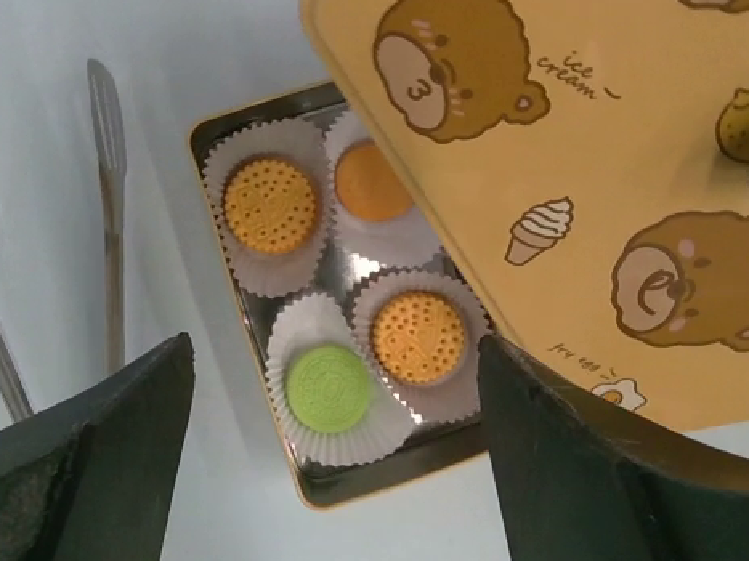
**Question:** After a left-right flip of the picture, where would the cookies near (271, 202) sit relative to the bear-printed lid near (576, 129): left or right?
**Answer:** right

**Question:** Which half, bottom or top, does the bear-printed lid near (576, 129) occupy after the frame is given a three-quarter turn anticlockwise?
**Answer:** bottom

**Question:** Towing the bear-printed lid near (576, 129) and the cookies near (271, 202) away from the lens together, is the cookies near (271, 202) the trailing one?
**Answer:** no

